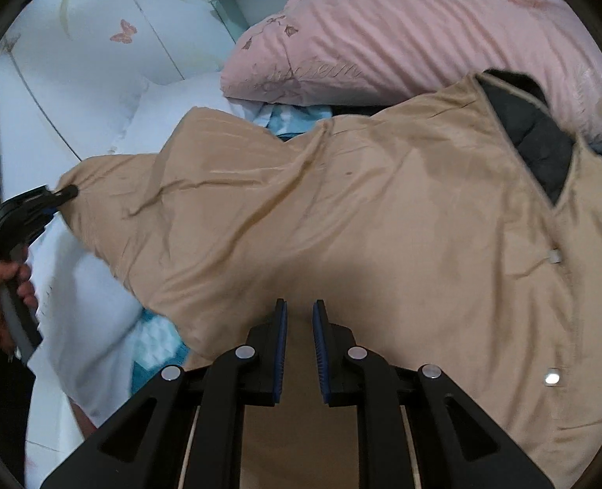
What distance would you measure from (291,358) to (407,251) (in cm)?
8.9

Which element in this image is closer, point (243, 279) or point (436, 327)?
point (436, 327)

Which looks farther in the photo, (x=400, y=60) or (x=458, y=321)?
(x=400, y=60)

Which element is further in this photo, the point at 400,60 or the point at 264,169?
the point at 400,60

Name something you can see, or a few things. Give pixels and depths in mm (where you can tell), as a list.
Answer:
- pink quilt (375, 43)
- tan padded jacket (336, 195): 162 mm

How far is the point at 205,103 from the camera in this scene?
0.335 meters

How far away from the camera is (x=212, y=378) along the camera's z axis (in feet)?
0.205

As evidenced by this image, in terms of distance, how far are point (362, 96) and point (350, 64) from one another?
2.02 inches

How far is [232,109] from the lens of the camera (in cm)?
33.9

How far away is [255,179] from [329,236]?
0.214 ft

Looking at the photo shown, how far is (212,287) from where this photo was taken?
0.130 meters

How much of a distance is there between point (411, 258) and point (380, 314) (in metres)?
0.038

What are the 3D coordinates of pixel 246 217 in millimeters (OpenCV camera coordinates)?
(-34, -17, 147)

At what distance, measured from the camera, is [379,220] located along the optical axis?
0.147 metres

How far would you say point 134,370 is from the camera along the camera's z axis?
202 mm

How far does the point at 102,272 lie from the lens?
0.228 metres

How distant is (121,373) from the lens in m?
0.195

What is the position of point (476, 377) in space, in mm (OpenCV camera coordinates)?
(91, 68, 85)
